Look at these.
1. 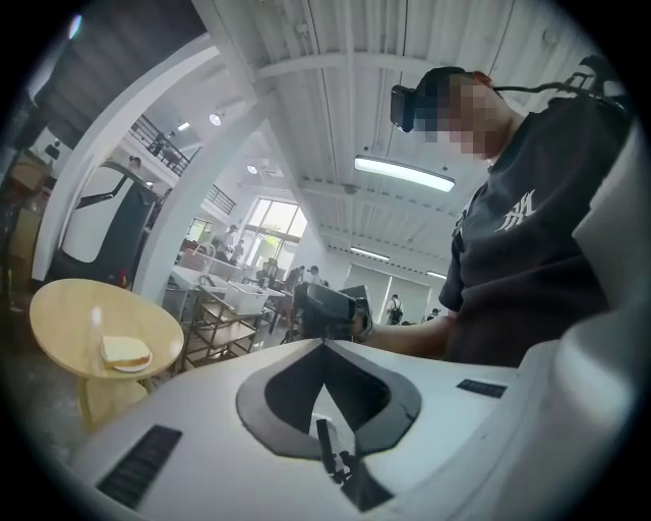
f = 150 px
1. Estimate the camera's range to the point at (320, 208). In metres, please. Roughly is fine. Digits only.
2.9
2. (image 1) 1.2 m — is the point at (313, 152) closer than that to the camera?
no
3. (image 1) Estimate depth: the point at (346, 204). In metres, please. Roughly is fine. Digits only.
2.5
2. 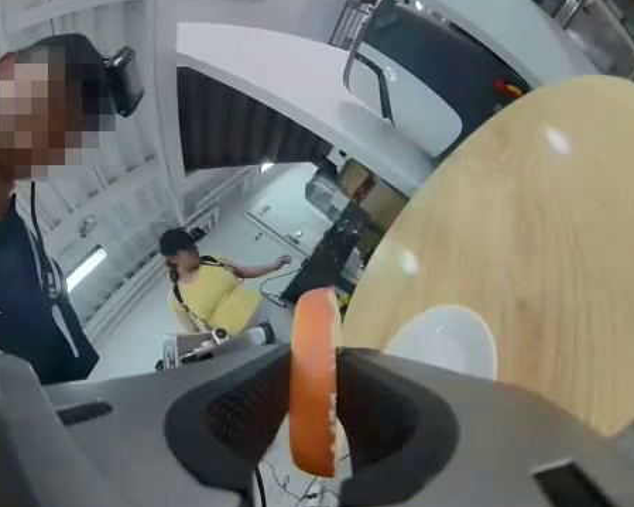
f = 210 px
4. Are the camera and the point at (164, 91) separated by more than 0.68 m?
yes
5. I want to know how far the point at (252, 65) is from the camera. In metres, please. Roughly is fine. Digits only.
1.0
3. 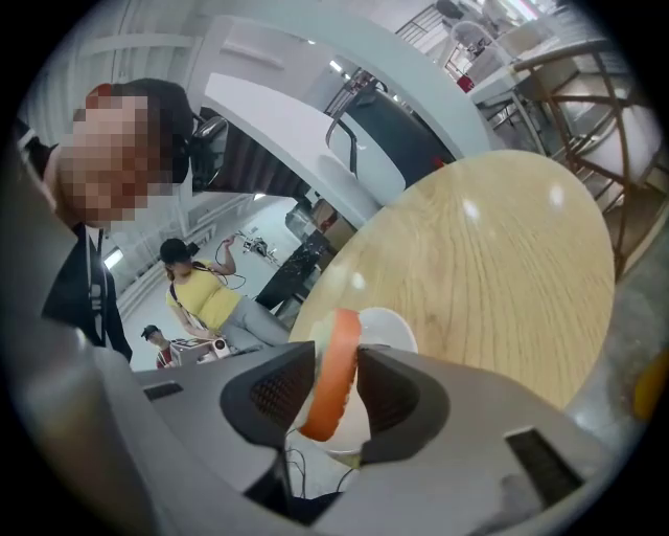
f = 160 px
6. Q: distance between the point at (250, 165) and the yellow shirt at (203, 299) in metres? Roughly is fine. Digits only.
1.8
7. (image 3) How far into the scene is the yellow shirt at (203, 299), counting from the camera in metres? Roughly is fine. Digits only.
0.7
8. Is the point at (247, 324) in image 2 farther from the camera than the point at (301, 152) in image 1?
no
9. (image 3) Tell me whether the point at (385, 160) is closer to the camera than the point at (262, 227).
yes
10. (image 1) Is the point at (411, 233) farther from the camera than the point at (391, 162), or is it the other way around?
point at (411, 233)
